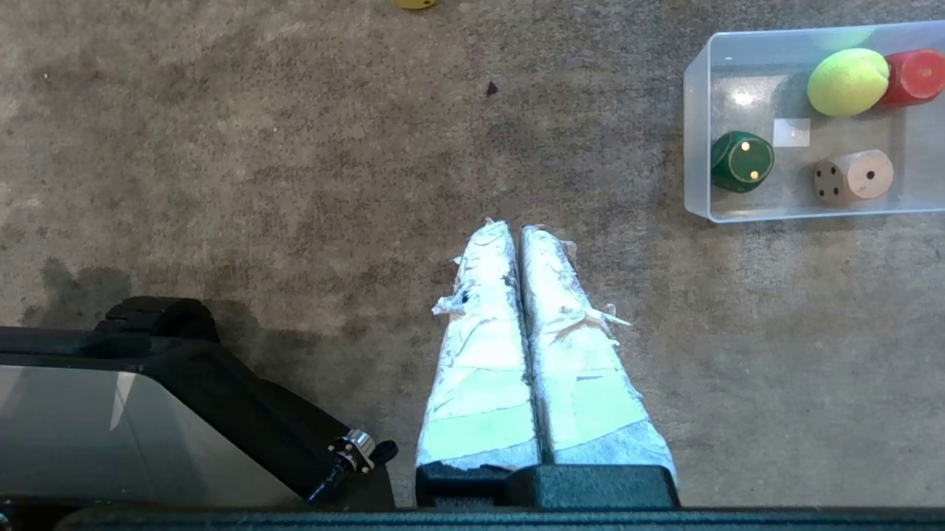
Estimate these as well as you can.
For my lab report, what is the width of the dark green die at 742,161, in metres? I'd estimate 0.061 metres.
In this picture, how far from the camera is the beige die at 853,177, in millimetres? It's 480 millimetres away.
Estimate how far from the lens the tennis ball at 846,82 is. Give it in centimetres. Its depth is about 46.9 centimetres.
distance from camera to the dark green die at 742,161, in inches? Somewhere near 18.8 inches.
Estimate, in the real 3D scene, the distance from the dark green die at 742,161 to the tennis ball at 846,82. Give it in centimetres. Roughly 12.6 centimetres.
